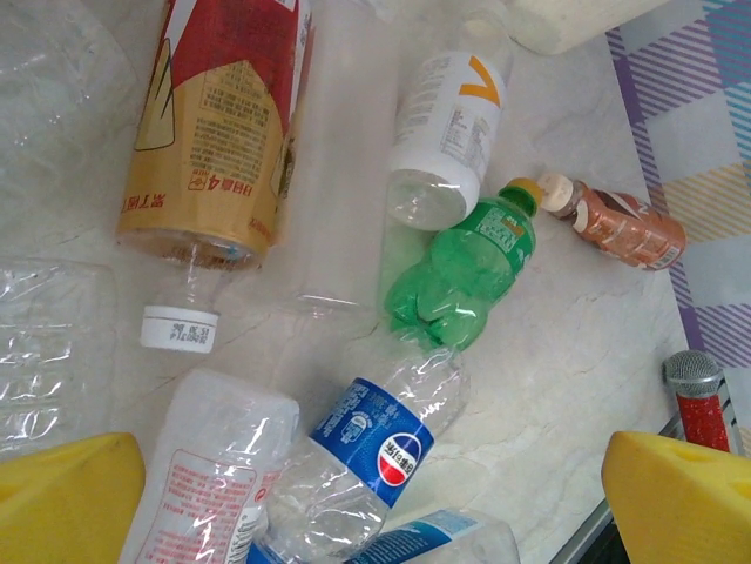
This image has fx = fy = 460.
Q1. If an object sitting exactly at the photo's centre swapped places with the brown bottle near column 616, row 223, which way would that object move, left or right?
A1. right

Q2. In the camera image, which way does the gripper travel when it goes straight from the blue-labelled bottle near column 376, row 441 over to the brown bottle near column 616, row 223: right or left?
A2. right

Q3. In a NumPy image array indexed as img[row, col] with row 0 at the top, is the row index of the brown bottle near column 616, row 223 smaller than that of the blue-labelled bottle near column 376, row 441?
A3. yes

Q4. Which direction, right or left, do you sweep the green bottle near column 464, row 264 to get it closer to the gripper, as the camera sees it?
A4. left

Q5. After turning the picture upside down, would the brown bottle near column 616, row 223 end up nearer the bottom edge than the blue-labelled bottle near column 376, row 441?
A5. yes

